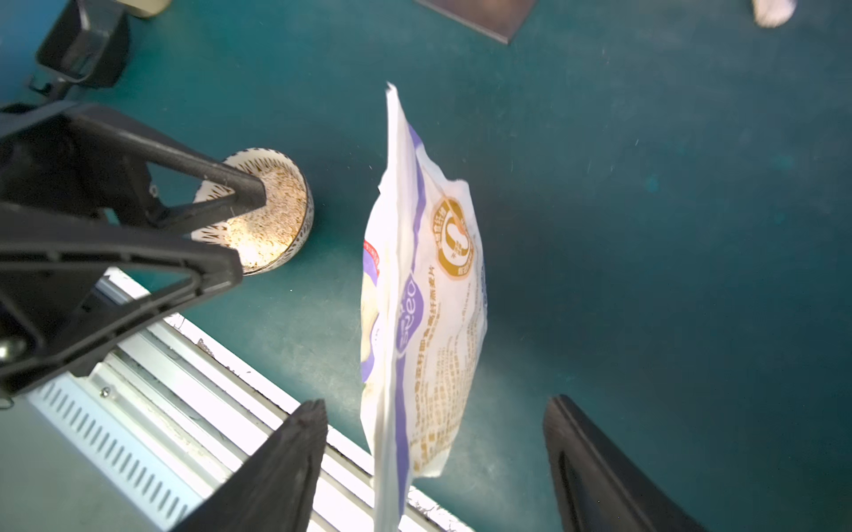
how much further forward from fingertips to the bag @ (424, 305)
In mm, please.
40 mm

